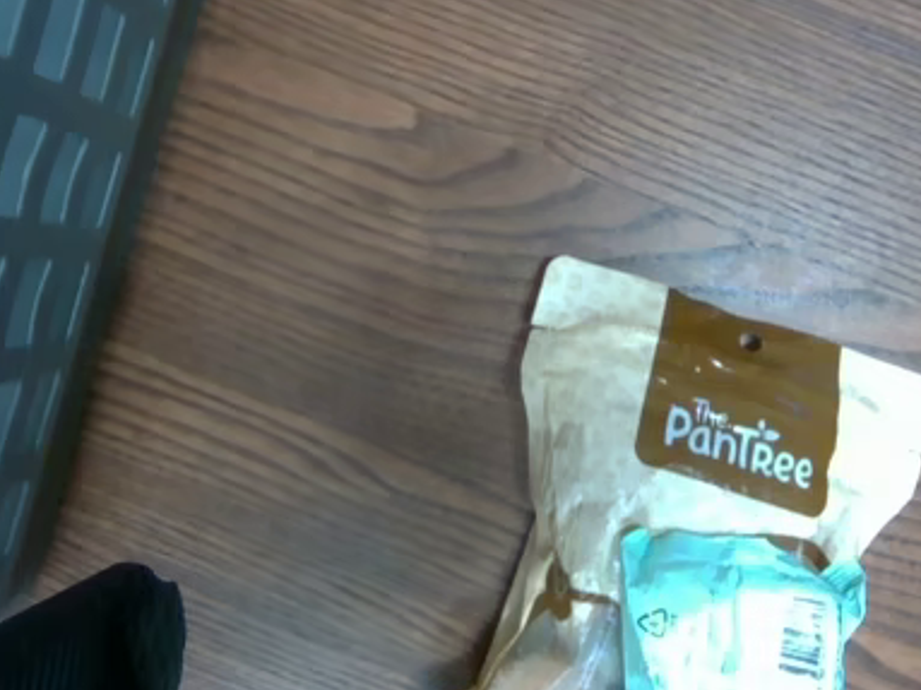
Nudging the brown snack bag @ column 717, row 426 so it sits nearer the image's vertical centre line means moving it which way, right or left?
left
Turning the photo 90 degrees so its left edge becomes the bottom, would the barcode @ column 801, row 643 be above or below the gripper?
above
